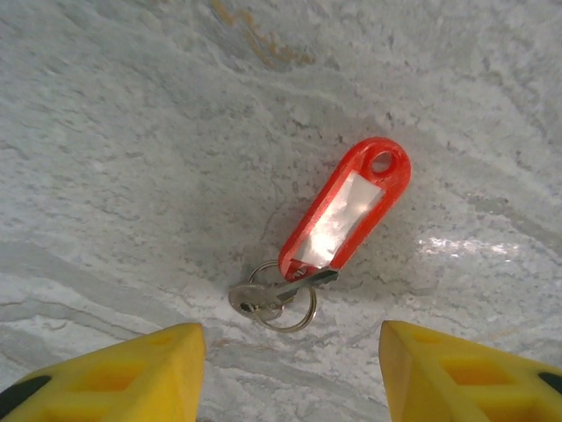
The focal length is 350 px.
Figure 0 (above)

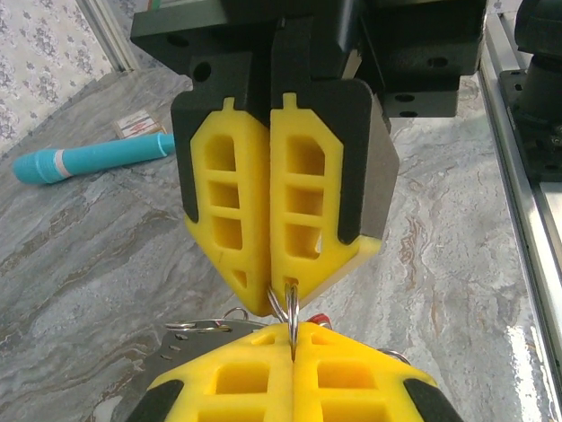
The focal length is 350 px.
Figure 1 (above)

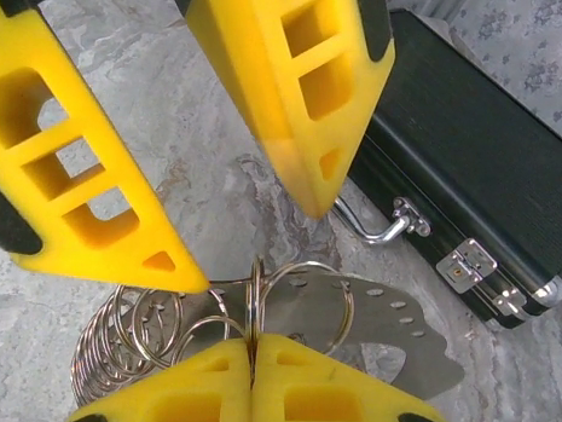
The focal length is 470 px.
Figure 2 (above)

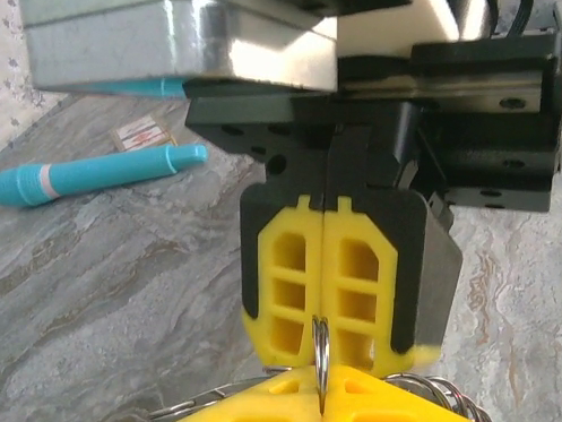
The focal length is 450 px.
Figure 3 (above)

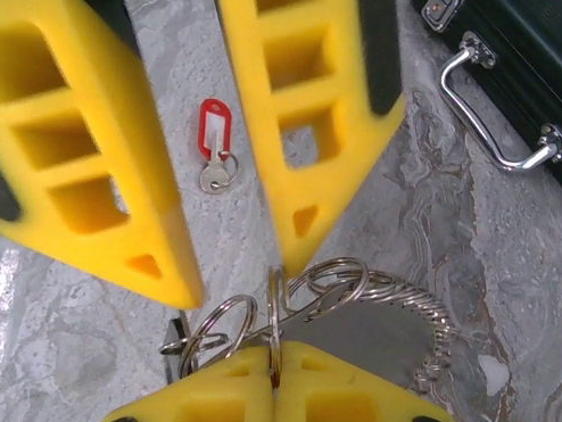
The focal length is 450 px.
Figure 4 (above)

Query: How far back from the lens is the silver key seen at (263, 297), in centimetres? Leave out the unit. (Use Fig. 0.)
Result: 11.1
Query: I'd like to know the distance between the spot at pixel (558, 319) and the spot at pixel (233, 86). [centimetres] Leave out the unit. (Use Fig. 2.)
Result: 38.9
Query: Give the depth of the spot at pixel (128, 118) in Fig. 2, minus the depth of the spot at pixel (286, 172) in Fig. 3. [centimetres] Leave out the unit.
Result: 22.9
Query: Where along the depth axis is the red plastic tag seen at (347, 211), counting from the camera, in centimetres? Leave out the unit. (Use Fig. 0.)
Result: 9.8
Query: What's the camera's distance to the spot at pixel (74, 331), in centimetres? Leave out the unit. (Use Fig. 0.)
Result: 12.4
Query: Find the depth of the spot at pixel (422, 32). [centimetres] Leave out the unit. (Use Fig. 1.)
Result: 9.4
